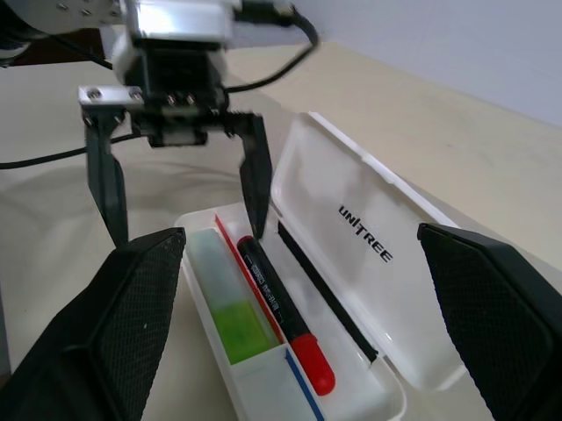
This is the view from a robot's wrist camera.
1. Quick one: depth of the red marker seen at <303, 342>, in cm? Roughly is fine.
21 cm.
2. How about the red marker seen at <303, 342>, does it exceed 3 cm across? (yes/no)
No.
